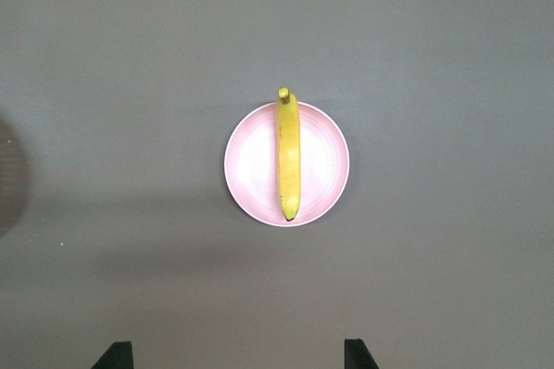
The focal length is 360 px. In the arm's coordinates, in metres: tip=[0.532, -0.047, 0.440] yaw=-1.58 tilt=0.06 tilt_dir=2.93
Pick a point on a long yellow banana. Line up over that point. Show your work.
Long yellow banana: at (288, 109)
Where the gripper would land: (256, 205)
Error right in the image ≈ 0.048 m
Error up in the image ≈ 0.143 m
Image right, in the arm's axes = (cos(yaw), sin(yaw)) = (cos(-1.58), sin(-1.58)) = (-0.009, -1.000)
Image up, in the arm's axes = (-sin(yaw), cos(yaw)) = (1.000, -0.009)
Move = error right × image right + error up × image up = 0.048 × (-0.009, -1.000) + 0.143 × (1.000, -0.009) = (0.143, -0.049) m
New position = tip + move = (0.532, -0.047) + (0.143, -0.049) = (0.675, -0.096) m
Distance to move = √(0.143² + (-0.049)²) = 0.151 m
Lined up to begin with (within 0.02 m)? 0.151 ≥ 0.02, so no
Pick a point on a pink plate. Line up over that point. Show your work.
Pink plate: at (251, 153)
Where the gripper would land: (256, 205)
Error right in the image ≈ -0.008 m
Error up in the image ≈ 0.084 m
Image right, in the arm's axes = (cos(yaw), sin(yaw)) = (cos(-1.58), sin(-1.58)) = (-0.009, -1.000)
Image up, in the arm's axes = (-sin(yaw), cos(yaw)) = (1.000, -0.009)
Move = error right × image right + error up × image up = -0.008 × (-0.009, -1.000) + 0.084 × (1.000, -0.009) = (0.084, 0.007) m
New position = tip + move = (0.532, -0.047) + (0.084, 0.007) = (0.616, -0.040) m
Distance to move = √(0.084² + 0.007²) = 0.084 m
Lined up to begin with (within 0.02 m)? 0.084 ≥ 0.02, so no
